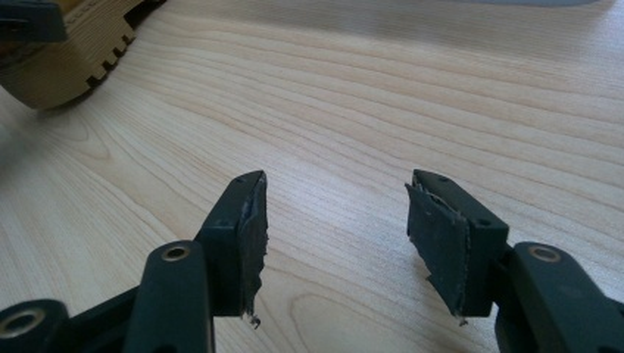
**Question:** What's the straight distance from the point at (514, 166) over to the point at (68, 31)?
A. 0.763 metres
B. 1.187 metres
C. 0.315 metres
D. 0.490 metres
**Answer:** C

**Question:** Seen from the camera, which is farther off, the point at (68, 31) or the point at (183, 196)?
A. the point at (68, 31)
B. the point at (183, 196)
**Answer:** A

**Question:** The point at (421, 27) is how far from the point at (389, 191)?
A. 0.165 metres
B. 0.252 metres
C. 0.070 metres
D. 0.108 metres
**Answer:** D

